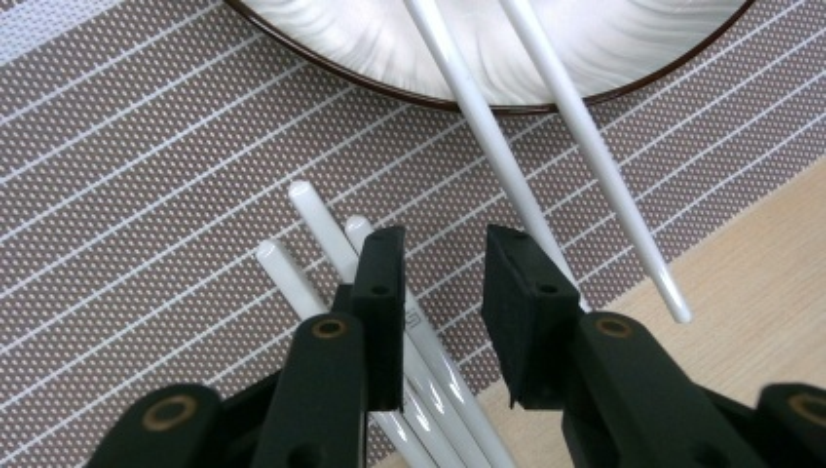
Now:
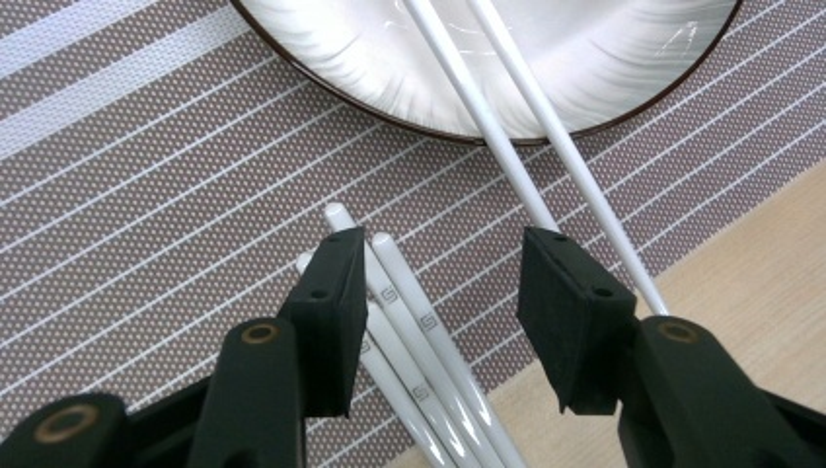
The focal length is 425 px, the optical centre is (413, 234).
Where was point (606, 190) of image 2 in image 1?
[619, 164]
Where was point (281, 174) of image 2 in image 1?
[237, 146]
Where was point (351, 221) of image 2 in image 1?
[320, 202]
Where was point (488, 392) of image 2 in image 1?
[478, 393]
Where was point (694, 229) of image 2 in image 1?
[714, 209]
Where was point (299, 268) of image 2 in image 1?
[259, 255]
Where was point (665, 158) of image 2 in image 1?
[686, 128]
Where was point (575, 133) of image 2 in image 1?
[589, 98]
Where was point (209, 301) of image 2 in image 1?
[157, 295]
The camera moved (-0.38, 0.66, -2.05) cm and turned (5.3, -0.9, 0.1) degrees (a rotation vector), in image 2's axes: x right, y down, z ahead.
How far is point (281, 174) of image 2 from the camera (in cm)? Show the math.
Match in image 1: (237, 146)
Lens distortion: small
Corrected for the turn = (237, 146) rotated by (-5.3, 0.9, -0.1) degrees = (247, 187)
Shift in x = 247 - 281 = -34 px
Pixels from centre = 247 - 413 = -166 px
Depth = (focal length * move right - pixels from centre * move ahead) / shift = (425 * (-0.38) - (-166) * (-2.05)) / (-34) = (-161.5 - 340.3) / (-34) = -501.8 / (-34) = 14.8 cm
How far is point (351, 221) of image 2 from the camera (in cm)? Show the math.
Match in image 1: (320, 202)
Lens distortion: small
Corrected for the turn = (320, 202) rotated by (-5.3, 0.9, -0.1) degrees = (327, 242)
Shift in x = 327 - 351 = -24 px
Pixels from centre = 327 - 413 = -86 px
Depth = (focal length * move right - pixels from centre * move ahead) / shift = (425 * (-0.38) - (-86) * (-2.05)) / (-24) = (-161.5 - 176.3) / (-24) = -337.8 / (-24) = 14.1 cm
